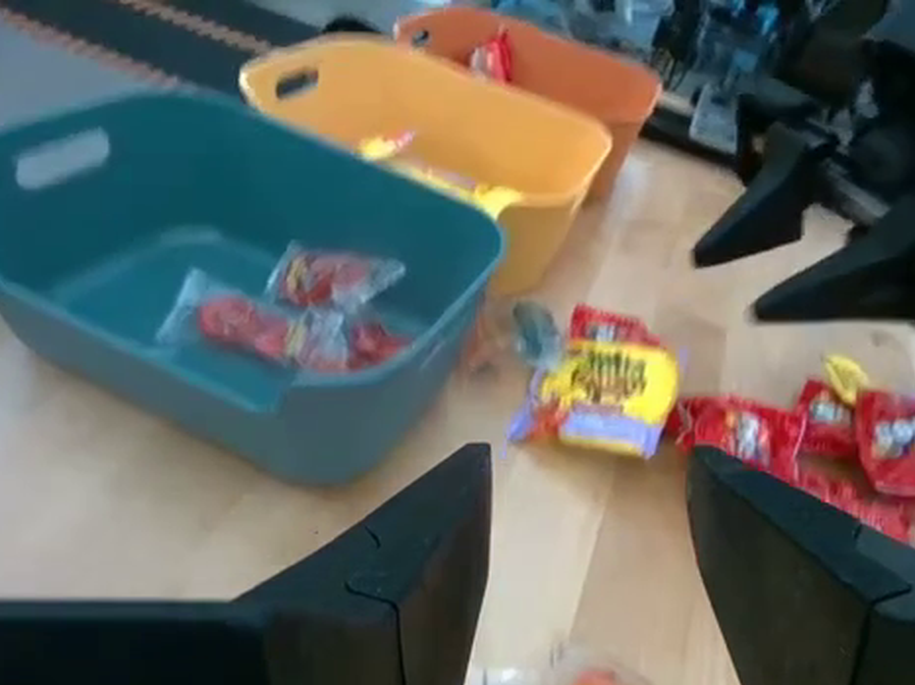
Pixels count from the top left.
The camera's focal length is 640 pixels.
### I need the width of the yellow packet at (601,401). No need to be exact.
~73 millimeters

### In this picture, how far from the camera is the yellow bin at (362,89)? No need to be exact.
~444 millimeters

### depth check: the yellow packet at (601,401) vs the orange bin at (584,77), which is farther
the orange bin

